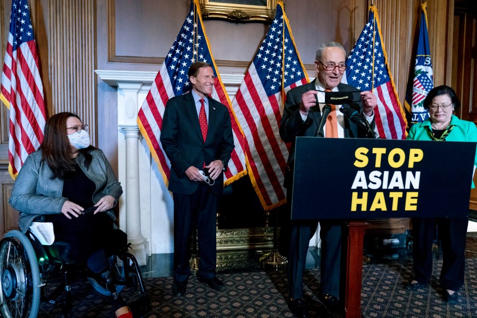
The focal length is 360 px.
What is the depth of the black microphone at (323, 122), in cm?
156.5
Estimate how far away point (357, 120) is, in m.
1.570
